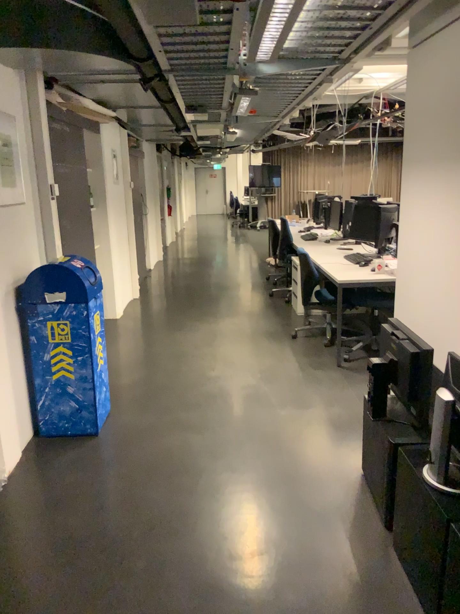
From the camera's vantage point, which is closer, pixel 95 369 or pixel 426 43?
pixel 426 43

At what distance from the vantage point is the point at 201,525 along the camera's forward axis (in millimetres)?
2324

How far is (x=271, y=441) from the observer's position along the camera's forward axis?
120 inches

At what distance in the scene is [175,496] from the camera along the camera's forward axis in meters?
2.54

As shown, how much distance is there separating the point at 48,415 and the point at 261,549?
63.8 inches

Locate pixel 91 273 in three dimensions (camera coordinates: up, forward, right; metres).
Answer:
(0.17, 3.31, -0.89)

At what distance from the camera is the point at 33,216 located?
3.11 meters

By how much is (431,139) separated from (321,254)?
2.65 m

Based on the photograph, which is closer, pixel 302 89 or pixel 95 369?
pixel 95 369

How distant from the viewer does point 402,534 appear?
6.56 ft

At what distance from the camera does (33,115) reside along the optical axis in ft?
9.90

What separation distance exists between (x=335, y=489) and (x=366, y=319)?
2234 millimetres

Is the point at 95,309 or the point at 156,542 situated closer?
the point at 156,542

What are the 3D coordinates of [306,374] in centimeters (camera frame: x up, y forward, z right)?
(-59, 409, 62)

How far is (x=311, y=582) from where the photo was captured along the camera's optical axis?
1.99 meters

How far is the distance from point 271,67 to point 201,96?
2.85 ft

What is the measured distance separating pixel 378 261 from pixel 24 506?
10.5 feet

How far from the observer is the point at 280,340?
4.90 m

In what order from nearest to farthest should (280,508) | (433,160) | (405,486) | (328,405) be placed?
(405,486) → (433,160) → (280,508) → (328,405)

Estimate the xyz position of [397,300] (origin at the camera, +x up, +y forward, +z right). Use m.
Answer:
(0.00, 2.39, 0.79)

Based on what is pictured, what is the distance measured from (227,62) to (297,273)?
255 centimetres

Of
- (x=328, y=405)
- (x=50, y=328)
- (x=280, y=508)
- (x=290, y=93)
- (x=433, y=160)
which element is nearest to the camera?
(x=433, y=160)

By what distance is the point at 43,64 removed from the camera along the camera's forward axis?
2820 millimetres
